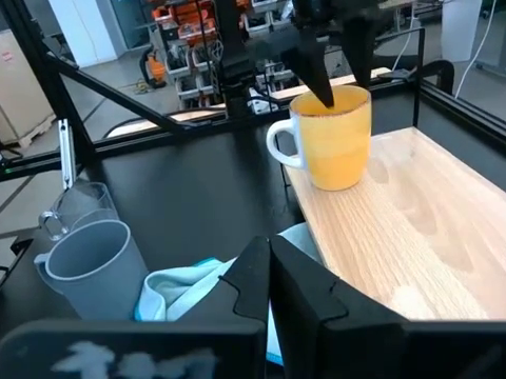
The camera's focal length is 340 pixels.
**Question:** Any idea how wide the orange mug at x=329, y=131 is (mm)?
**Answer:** Probably around 111 mm.

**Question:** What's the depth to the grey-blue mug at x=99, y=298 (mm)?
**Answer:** It's 320 mm away.

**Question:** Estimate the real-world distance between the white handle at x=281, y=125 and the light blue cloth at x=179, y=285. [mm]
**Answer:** Best guess: 209 mm.

